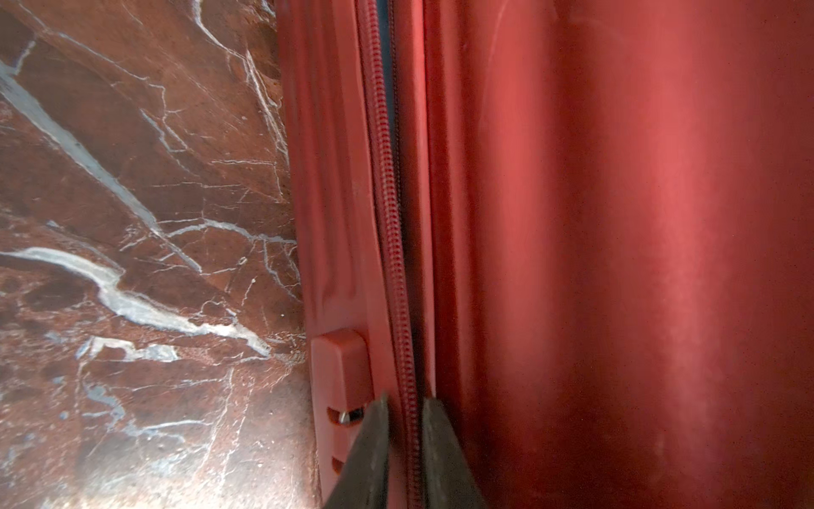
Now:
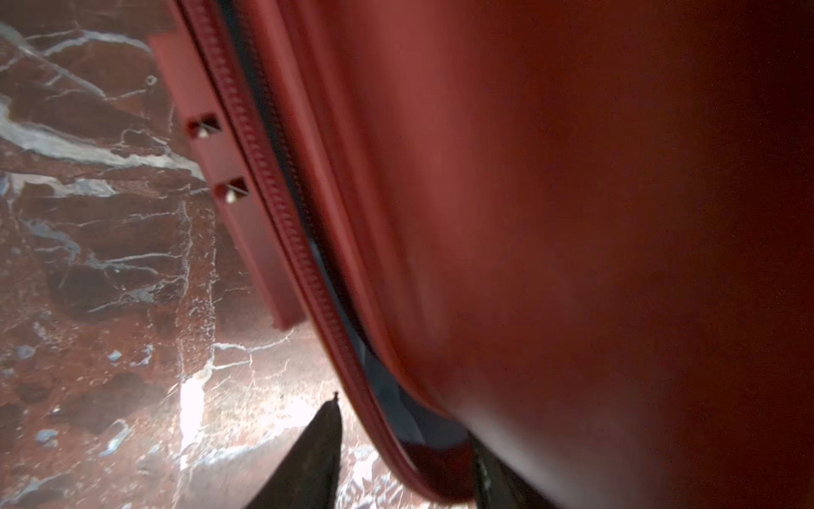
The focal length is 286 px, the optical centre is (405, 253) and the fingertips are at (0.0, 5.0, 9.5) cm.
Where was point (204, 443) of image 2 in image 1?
out of view
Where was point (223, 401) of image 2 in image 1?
out of view
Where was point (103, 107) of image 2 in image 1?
[196, 280]
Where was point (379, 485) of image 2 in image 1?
out of view
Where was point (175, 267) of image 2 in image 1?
[203, 436]
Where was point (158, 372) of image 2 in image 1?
out of view
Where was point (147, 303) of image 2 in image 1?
[164, 475]
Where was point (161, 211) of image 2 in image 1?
[210, 378]
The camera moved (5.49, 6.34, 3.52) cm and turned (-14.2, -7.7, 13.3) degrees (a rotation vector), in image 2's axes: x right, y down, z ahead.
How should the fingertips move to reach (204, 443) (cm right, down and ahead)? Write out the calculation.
Match in image 1: out of view, so can't triangulate
Depth by eye ≈ 15.7 cm
Right of the camera ≈ -11.1 cm
Down from the camera ≈ 9.8 cm
From the fingertips = (right, down, depth) - fingertips = (-11.1, 9.8, 15.7) - (0.0, 5.0, 9.5) = (-11.1, 4.8, 6.2) cm
Would the fingertips close on that exact spot? no
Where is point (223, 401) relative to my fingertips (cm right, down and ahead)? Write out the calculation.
Match in image 1: out of view, so can't triangulate
Depth by eye ≈ 16.2 cm
Right of the camera ≈ -10.3 cm
Down from the camera ≈ 7.9 cm
From the fingertips = (right, down, depth) - fingertips = (-10.3, 7.9, 16.2) - (0.0, 5.0, 9.5) = (-10.3, 2.9, 6.7) cm
Would the fingertips close on that exact spot? no
